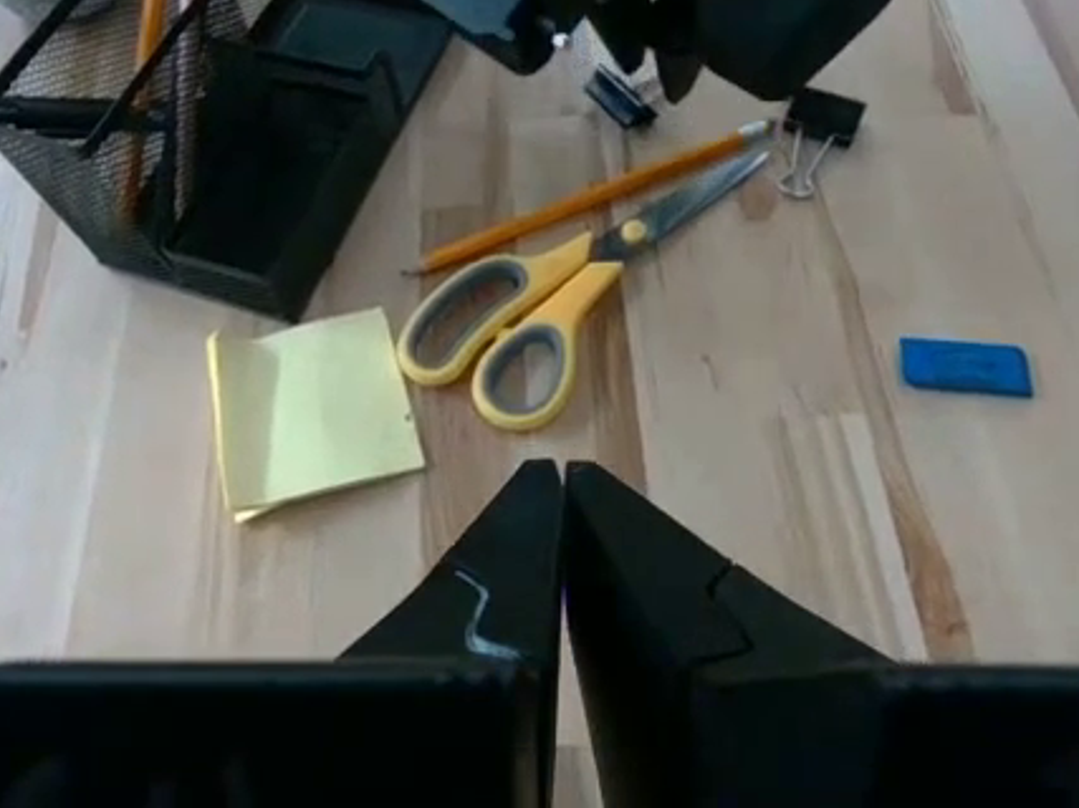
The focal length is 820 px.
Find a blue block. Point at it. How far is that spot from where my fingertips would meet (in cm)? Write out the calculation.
Where the fingertips would meet: pixel (577, 504), depth ~ 11.0 cm
Blue block: pixel (964, 367), depth ~ 32.2 cm
Forward = object depth - fingertip depth = 32.2 - 11.0 = 21.2 cm
Right of the fingertips ~ 17.3 cm
Down from the fingertips ~ -1.7 cm
Total distance = sqrt(forward**2 + right**2 + down**2) = sqrt(21.2**2 + 17.3**2 + (-1.7)**2) = 27.4 cm
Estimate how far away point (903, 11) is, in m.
0.415
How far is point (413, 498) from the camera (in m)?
0.320
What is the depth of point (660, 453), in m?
0.320
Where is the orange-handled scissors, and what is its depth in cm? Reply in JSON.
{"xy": [521, 332], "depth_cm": 33.9}
